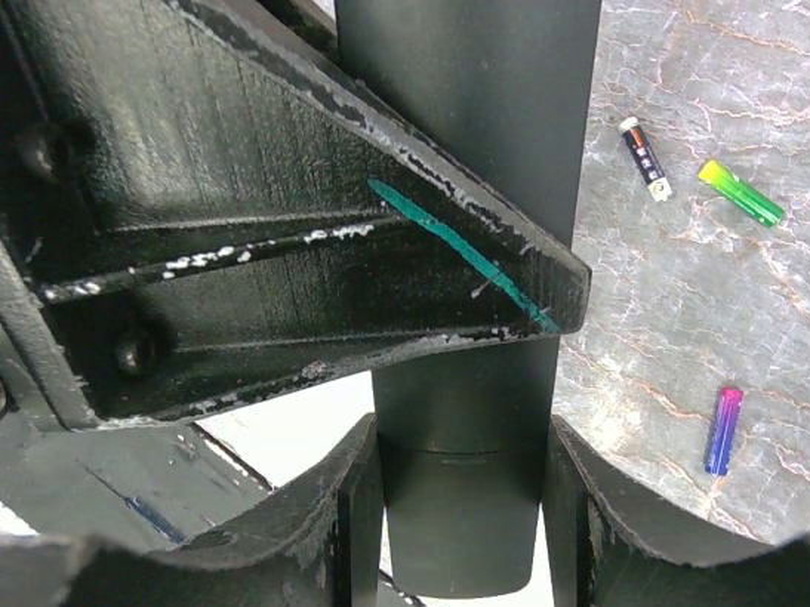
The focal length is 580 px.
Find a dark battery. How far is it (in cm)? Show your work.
Location: (640, 148)
Opposite edges: (625, 119), (666, 200)
Span in pixels = sqrt((666 - 625)**2 + (200 - 119)**2) = 91 px
Real span ~ 4.3 cm
Depth = focal length * real span / span in pixels = 580 * 4.3 / 91 = 27.4 cm
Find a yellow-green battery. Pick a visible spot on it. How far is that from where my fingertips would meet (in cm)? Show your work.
Where the fingertips would meet: at (462, 427), depth ~ 14.9 cm
Yellow-green battery: at (742, 193), depth ~ 27.1 cm
Forward = object depth - fingertip depth = 27.1 - 14.9 = 12.2 cm
Right of the fingertips ~ 13.0 cm
Down from the fingertips ~ -9.5 cm
Distance = sqrt(forward**2 + right**2 + down**2) = sqrt(12.2**2 + 13.0**2 + (-9.5)**2) = 20.2 cm
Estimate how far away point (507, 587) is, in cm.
15.4
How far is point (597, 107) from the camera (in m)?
0.288
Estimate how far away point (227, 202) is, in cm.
8.0
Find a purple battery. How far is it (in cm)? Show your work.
Location: (729, 406)
Opposite edges: (714, 473), (733, 388)
Span in pixels = sqrt((733 - 714)**2 + (473 - 388)**2) = 87 px
Real span ~ 4.2 cm
Depth = focal length * real span / span in pixels = 580 * 4.2 / 87 = 28.0 cm
